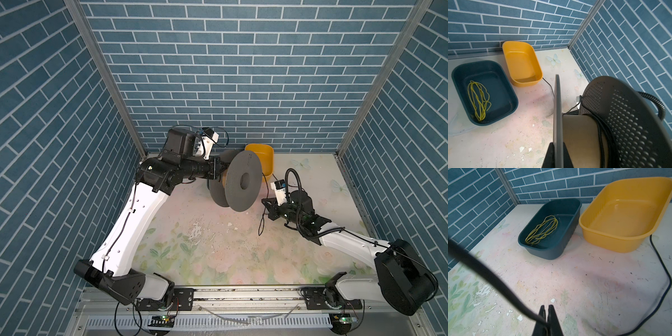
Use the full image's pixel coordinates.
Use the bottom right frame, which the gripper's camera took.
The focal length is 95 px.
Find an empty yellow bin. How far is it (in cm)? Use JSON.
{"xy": [613, 243], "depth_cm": 22.8}
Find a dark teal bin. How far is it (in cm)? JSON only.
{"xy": [547, 253], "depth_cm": 27.0}
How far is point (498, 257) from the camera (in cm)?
41.8
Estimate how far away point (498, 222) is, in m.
0.686
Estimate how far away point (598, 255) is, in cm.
26.5
